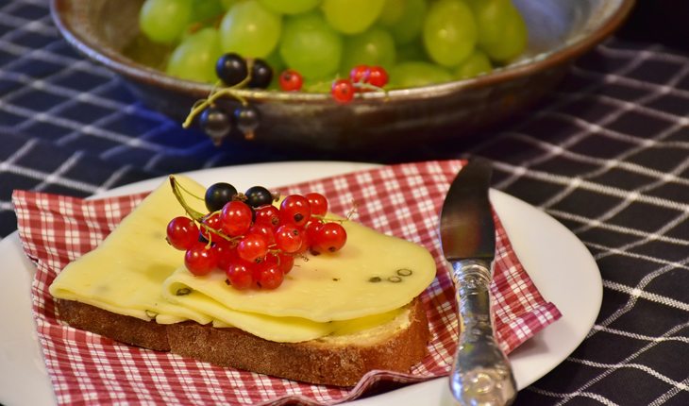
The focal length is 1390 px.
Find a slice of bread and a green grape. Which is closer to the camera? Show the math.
Slice of bread: pixel (272, 354), depth ≈ 42.3 cm
Green grape: pixel (310, 46), depth ≈ 54.6 cm
Comparison: 42.3 < 54.6
Closer to the camera: slice of bread
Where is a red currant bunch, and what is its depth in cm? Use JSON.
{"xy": [252, 233], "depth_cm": 42.2}
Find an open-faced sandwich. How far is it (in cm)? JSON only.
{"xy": [254, 284], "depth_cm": 42.3}
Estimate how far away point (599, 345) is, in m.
0.438
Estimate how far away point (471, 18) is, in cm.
56.2
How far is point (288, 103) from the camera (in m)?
0.504
